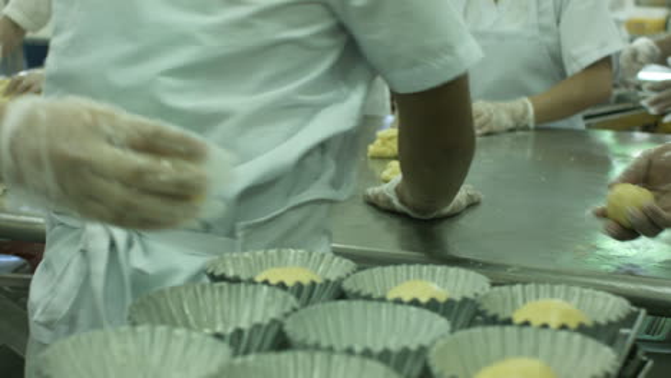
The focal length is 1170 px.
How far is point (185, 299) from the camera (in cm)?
108.7
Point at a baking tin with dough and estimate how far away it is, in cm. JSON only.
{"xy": [281, 259], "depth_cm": 119.3}
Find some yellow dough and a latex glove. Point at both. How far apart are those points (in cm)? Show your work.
Yellow dough: pixel (551, 314), depth ≈ 107.4 cm
Latex glove: pixel (395, 204), depth ≈ 165.8 cm
Gap across the image ≈ 14.7 cm
Depth gap = 165.8 - 107.4 = 58.4 cm
Distance = sqrt(gap across the image^2 + depth gap^2) = sqrt(14.7^2 + 58.4^2) = 60.2 cm
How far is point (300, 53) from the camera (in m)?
1.27
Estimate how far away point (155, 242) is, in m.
1.24
